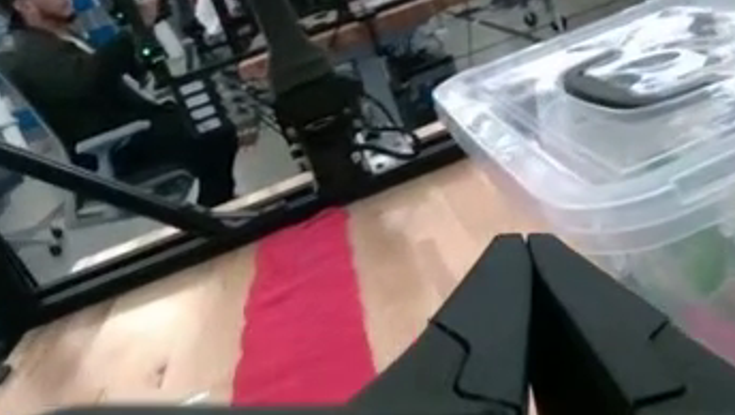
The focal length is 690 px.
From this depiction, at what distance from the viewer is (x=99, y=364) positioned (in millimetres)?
642

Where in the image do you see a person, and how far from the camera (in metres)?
(69, 63), 2.643 metres

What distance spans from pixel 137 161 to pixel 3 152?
2139 millimetres

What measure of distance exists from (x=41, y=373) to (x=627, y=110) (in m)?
0.590

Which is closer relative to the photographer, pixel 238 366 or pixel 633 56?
pixel 633 56

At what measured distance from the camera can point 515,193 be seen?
260mm

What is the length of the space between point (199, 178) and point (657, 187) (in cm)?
283.0

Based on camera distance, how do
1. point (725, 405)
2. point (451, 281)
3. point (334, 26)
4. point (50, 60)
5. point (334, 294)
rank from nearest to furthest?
point (725, 405) < point (451, 281) < point (334, 294) < point (334, 26) < point (50, 60)

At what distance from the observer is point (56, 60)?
2.649m

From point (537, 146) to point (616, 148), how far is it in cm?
3.9

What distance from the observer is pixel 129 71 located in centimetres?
266.9

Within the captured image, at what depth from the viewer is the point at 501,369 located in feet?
0.210

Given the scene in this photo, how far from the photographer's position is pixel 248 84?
236.4 cm

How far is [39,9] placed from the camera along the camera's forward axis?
9.061 ft

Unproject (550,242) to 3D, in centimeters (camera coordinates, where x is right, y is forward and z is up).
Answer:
(2.7, 9.9, -0.5)

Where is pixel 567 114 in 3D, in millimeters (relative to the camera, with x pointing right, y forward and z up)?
(91, 303, 42)

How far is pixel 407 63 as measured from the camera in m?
2.777

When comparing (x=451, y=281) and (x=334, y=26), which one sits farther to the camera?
(x=334, y=26)
